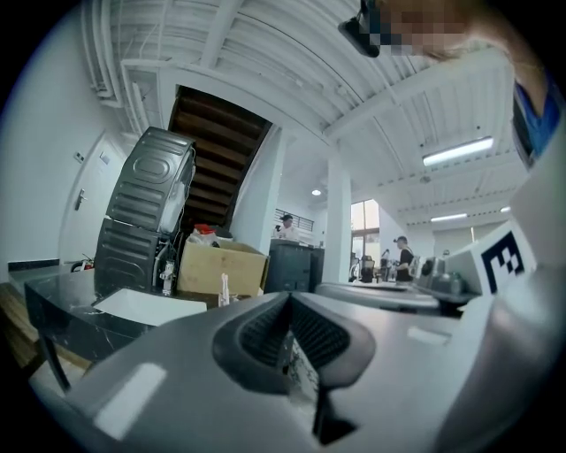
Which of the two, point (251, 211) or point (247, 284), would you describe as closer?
point (247, 284)

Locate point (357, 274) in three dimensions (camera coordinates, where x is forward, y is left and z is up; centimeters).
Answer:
(358.6, -215.3, -145.9)

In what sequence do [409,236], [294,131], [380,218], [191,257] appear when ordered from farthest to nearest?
[380,218] > [409,236] > [294,131] > [191,257]

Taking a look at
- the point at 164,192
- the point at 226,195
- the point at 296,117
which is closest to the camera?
the point at 164,192

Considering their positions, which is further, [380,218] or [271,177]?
[380,218]

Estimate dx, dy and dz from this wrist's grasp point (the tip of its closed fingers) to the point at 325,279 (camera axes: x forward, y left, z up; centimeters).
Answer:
(137.2, -46.6, -57.6)

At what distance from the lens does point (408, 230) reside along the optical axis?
13.089 ft

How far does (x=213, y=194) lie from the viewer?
7.295 feet

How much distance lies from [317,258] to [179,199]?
5.430ft

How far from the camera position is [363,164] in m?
2.16

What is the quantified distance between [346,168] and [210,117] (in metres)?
2.01

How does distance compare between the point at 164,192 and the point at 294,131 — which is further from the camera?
the point at 294,131

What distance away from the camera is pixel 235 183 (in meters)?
2.20

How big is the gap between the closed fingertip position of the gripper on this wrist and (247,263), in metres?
0.78

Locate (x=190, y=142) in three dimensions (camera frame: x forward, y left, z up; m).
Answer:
(0.904, 0.833, 0.738)

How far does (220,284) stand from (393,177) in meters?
3.39

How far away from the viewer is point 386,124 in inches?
50.79

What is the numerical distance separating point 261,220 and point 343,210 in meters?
0.99

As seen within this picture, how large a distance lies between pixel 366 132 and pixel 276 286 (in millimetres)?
2357

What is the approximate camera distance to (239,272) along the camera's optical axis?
2.596ft

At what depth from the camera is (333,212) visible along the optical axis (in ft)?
5.37

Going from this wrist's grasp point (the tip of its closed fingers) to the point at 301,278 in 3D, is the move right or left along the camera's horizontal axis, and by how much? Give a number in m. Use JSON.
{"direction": "right", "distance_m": 0.167}

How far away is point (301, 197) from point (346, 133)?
293.1 centimetres

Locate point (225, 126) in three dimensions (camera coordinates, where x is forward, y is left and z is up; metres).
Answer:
(1.484, 0.834, 1.377)

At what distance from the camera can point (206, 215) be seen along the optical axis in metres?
2.49

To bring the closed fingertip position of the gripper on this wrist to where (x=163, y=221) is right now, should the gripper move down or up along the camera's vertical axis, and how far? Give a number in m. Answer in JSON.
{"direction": "up", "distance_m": 0.087}

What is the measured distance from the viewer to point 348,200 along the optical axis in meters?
1.63
